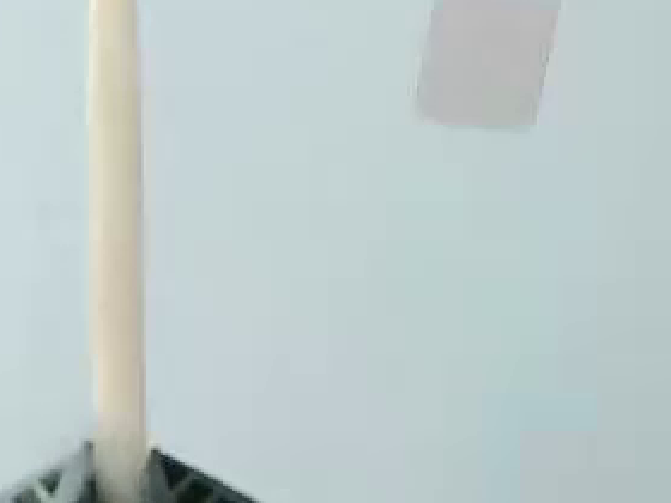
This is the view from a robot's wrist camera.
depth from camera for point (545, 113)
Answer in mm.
461
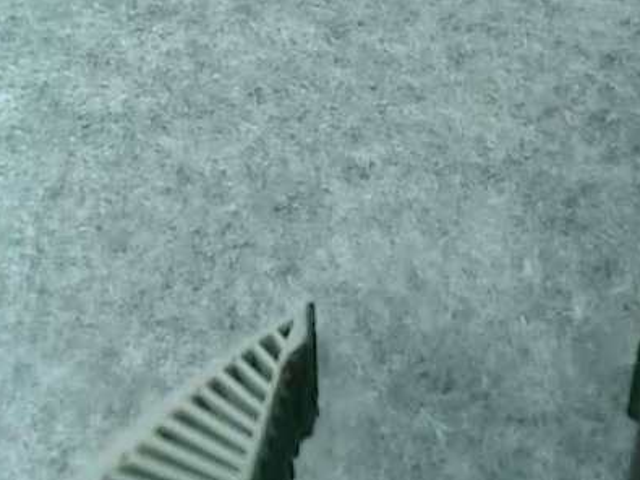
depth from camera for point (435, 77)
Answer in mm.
210
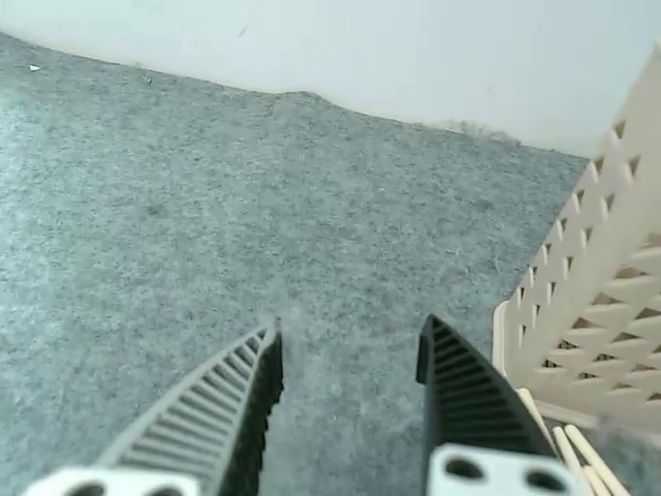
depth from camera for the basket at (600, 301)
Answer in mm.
174
